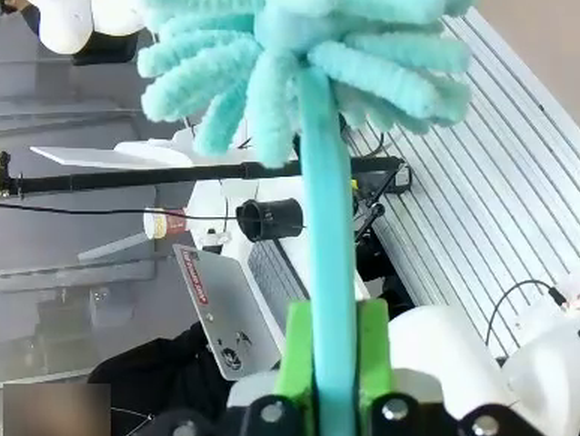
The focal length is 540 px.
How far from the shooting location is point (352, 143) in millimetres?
1079

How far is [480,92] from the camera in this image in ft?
2.641

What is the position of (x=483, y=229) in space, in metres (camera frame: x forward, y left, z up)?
(0.828, -0.310, -0.020)

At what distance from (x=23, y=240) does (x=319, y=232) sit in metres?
3.372

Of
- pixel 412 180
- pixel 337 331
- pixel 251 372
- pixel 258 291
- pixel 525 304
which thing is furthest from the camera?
pixel 258 291

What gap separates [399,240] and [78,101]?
3531 mm

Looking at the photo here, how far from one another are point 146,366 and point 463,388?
147.8cm

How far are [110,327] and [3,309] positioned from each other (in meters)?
0.647

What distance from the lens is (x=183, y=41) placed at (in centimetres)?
12.6

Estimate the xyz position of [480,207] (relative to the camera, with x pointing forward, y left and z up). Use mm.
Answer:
(832, -306, 16)

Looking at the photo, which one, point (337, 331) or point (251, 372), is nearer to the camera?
point (337, 331)

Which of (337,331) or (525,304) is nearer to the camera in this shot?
(337,331)

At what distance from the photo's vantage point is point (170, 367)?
1.743m

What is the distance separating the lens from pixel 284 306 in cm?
115.0

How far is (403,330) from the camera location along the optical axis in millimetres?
456

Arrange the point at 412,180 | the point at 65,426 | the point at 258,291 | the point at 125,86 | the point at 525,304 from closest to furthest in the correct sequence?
1. the point at 525,304
2. the point at 412,180
3. the point at 258,291
4. the point at 65,426
5. the point at 125,86

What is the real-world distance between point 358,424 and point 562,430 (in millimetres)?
427

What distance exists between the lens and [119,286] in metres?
3.226

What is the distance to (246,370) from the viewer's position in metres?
1.077

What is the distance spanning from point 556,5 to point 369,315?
561 millimetres

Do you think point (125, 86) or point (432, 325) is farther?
point (125, 86)

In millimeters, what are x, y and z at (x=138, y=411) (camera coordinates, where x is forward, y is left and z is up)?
(1589, 483, -609)

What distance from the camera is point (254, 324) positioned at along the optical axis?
3.925 ft
